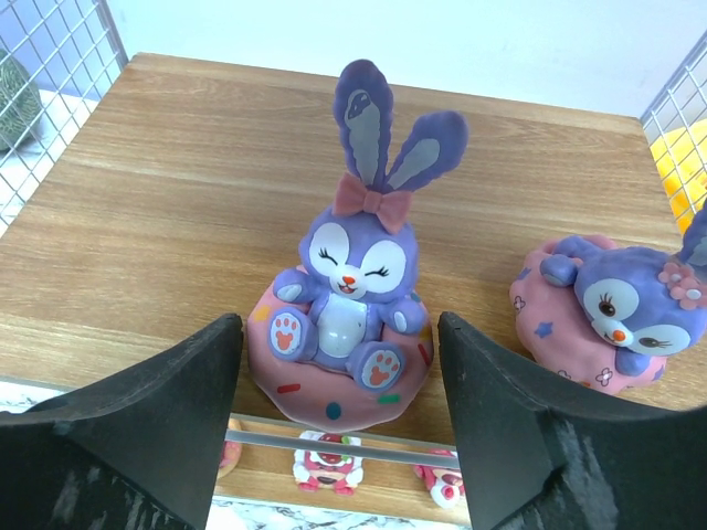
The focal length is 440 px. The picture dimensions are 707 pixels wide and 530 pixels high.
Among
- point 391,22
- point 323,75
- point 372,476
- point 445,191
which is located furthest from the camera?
point 391,22

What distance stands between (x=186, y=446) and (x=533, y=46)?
526 millimetres

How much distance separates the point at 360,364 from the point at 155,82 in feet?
0.65

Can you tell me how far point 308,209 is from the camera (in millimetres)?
190

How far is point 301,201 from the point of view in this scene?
19.2 cm

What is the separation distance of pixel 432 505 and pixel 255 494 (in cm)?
14.1

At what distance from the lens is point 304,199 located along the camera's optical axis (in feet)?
0.63

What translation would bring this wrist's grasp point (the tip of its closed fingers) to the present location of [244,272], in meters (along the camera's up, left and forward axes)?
(0.018, 0.038, 0.022)

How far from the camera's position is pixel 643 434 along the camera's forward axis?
44 millimetres

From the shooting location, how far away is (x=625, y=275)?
4.61 inches

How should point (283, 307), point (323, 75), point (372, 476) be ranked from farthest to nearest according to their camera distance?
point (372, 476) > point (323, 75) > point (283, 307)

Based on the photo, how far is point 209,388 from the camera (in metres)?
0.12

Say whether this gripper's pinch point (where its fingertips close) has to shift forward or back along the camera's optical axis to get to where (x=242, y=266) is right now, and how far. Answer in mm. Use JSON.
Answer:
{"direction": "forward", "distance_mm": 23}

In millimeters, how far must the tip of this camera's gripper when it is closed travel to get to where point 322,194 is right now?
70

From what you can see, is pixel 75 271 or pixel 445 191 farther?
pixel 445 191

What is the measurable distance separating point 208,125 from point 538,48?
16.38 inches

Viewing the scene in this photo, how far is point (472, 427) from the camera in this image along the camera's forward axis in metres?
0.11

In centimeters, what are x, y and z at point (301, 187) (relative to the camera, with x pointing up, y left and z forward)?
(3.6, 2.5, 19.7)

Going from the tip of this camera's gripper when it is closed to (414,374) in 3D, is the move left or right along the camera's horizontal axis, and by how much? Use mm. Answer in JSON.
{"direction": "right", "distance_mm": 24}

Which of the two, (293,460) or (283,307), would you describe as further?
(293,460)

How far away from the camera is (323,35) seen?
0.48 meters

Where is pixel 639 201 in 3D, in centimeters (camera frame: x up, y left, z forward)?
(3.1, -13.5, 20.5)

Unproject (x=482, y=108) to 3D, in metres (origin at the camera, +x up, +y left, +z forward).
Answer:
(0.087, -0.069, 0.236)

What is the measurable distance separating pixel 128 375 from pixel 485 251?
142 mm

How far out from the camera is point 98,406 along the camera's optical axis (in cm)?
7.4

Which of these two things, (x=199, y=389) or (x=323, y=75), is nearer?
(x=199, y=389)

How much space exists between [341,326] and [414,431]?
0.04 metres
